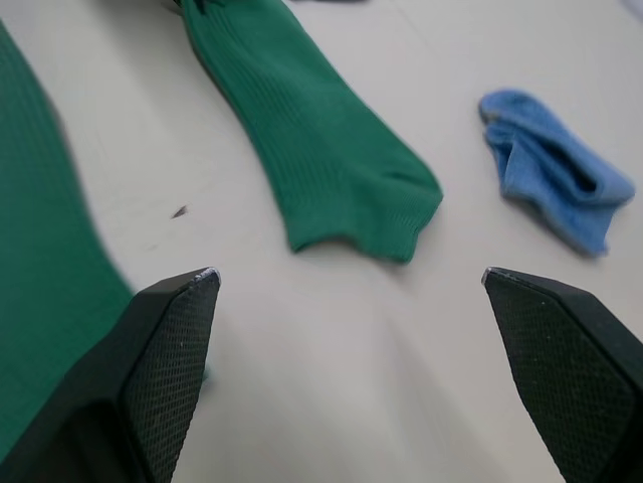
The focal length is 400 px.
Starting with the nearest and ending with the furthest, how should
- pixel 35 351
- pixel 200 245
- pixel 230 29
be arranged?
pixel 35 351 → pixel 200 245 → pixel 230 29

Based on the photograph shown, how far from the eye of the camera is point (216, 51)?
21.0 centimetres

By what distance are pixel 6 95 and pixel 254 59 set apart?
0.377 ft

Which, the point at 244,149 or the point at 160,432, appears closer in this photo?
the point at 160,432

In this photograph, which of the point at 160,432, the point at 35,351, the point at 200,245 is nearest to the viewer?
the point at 160,432

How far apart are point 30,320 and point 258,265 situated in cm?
8.0

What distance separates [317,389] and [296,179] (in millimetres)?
95

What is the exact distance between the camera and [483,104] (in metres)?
0.267

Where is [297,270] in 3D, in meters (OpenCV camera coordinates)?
(-0.010, 0.013, 0.169)

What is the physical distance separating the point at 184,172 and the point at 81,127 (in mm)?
47

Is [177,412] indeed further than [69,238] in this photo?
No

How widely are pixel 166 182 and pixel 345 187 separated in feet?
0.269

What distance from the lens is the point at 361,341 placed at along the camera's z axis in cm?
16.3

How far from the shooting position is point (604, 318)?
0.221 feet

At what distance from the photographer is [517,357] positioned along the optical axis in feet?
0.284

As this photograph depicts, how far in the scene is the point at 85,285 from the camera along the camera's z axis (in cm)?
13.9

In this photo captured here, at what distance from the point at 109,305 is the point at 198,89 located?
116 millimetres

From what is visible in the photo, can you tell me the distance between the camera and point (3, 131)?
15.5cm

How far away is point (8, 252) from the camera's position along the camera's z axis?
0.136 metres

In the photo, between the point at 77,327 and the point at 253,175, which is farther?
the point at 253,175

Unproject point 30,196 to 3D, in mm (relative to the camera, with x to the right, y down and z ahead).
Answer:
(-111, -16, 147)

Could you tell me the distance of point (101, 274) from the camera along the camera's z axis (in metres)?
0.143

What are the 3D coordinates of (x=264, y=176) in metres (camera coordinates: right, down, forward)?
(-0.027, -0.029, 0.186)
